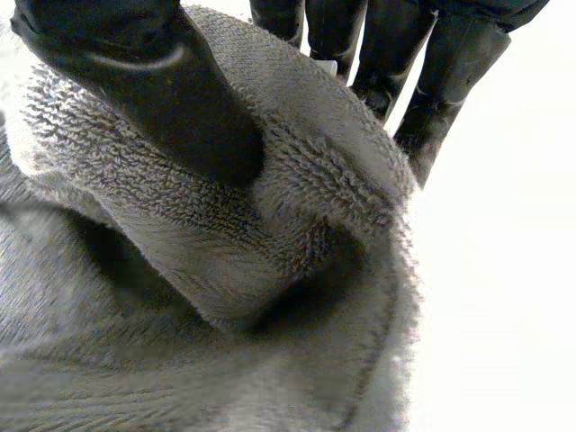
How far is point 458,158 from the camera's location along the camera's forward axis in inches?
22.08

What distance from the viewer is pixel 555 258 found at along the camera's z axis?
52.1 centimetres

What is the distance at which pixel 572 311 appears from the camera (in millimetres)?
519

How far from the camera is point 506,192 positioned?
53.9 centimetres

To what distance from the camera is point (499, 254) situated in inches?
21.74

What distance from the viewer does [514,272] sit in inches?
21.50

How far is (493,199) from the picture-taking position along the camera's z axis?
1.794ft

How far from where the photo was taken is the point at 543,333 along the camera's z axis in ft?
1.748

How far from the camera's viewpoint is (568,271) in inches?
20.36
